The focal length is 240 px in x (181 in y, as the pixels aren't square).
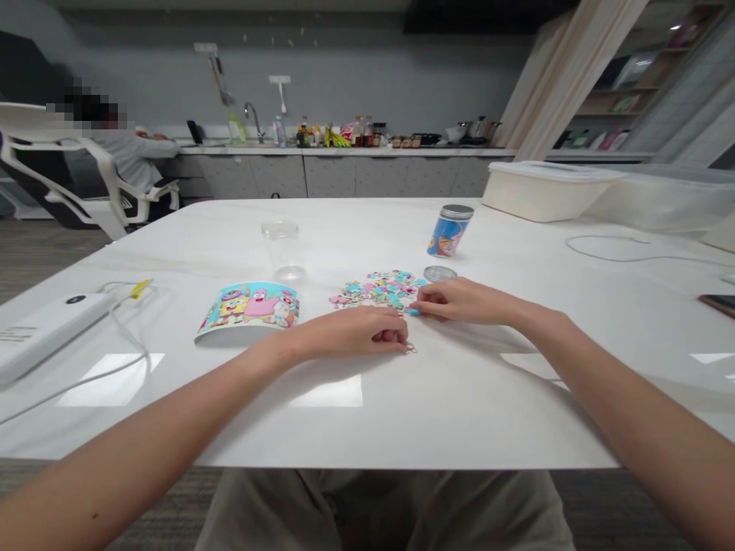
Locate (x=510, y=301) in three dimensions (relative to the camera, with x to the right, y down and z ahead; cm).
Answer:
(15.2, 3.7, 27.3)

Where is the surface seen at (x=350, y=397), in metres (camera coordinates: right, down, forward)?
(-0.017, 0.156, 0.228)

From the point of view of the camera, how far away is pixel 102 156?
42.61 inches

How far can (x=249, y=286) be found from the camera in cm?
32.0

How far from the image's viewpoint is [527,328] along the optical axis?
0.832ft

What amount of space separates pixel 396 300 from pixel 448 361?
0.418ft

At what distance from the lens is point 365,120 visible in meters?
1.794

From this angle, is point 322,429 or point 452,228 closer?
point 322,429

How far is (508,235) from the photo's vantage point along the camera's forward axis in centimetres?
58.5

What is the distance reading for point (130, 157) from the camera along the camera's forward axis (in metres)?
1.382

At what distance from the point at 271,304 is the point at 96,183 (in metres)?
1.863

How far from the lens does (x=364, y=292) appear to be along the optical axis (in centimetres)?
37.6

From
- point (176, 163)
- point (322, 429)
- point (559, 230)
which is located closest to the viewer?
point (322, 429)

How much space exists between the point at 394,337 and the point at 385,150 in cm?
205.6

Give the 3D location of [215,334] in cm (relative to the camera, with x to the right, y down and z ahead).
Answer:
(-18.3, 9.4, 26.9)

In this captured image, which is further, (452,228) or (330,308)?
(452,228)

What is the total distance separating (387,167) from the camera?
1869 mm

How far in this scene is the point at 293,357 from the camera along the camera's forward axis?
0.207 m

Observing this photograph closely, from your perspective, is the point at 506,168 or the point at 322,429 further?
the point at 506,168

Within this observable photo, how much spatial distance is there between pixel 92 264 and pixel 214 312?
380mm

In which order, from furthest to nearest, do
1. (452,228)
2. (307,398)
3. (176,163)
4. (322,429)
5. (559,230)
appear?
(176,163)
(559,230)
(452,228)
(307,398)
(322,429)

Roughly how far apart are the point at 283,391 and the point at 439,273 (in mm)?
336

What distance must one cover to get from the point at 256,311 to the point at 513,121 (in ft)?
8.615
